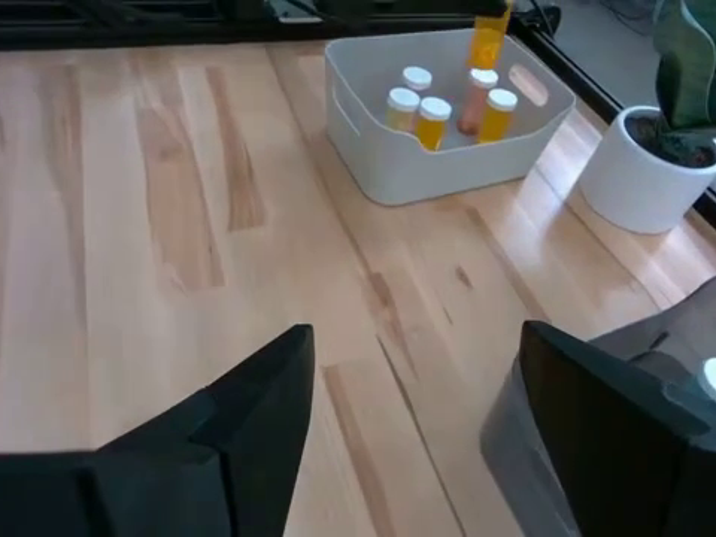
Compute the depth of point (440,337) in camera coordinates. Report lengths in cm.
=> 33.5 centimetres
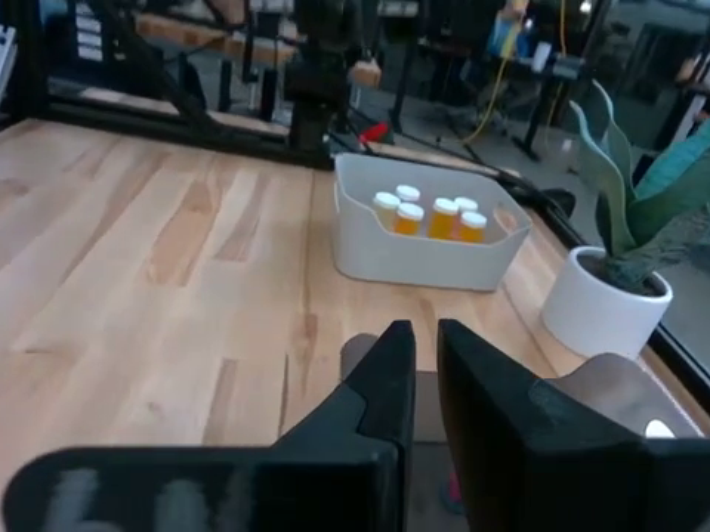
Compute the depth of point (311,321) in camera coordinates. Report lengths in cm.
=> 40.2 centimetres
